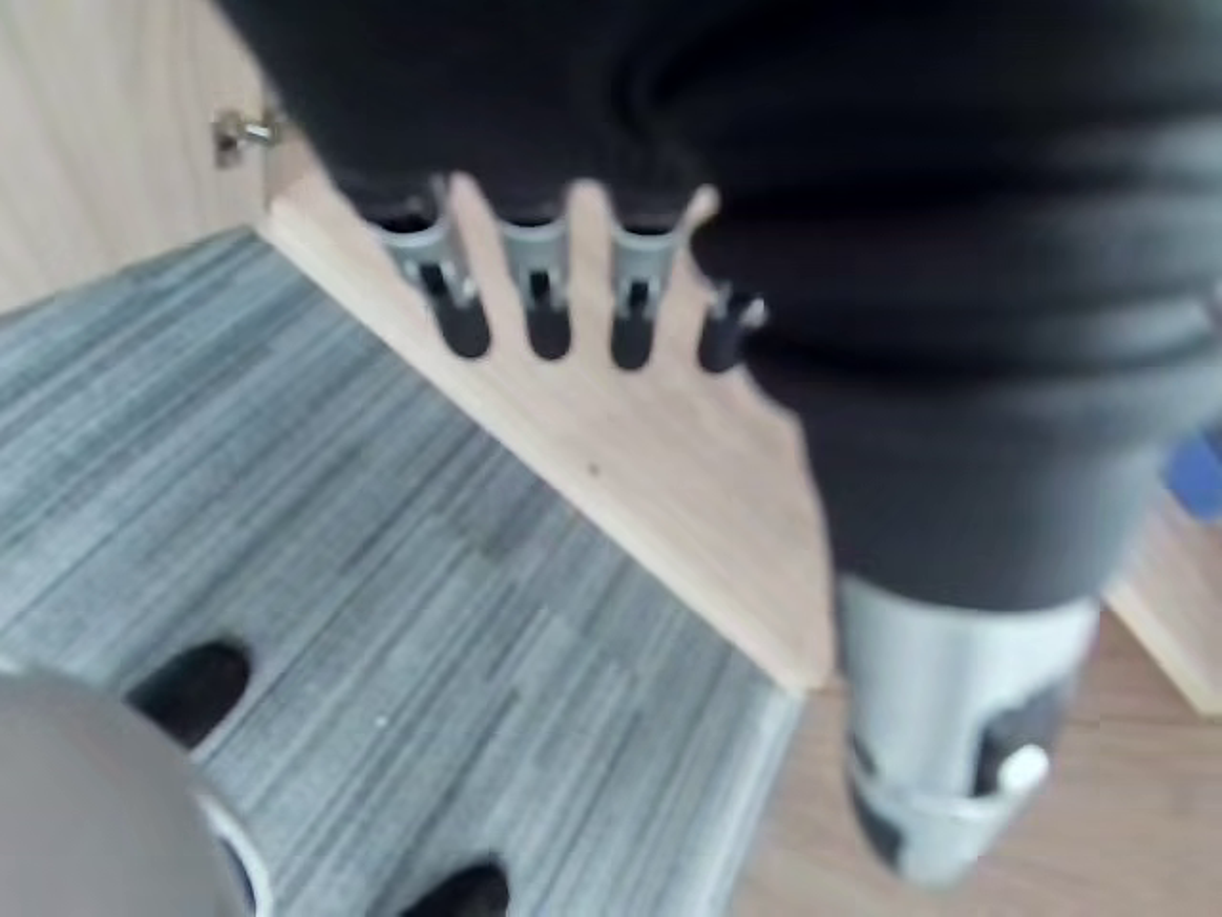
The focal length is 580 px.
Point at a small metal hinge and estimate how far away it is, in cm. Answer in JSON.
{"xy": [235, 132], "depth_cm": 42.8}
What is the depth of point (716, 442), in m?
0.746
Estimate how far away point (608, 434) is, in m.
0.670
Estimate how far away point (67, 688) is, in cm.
21.8
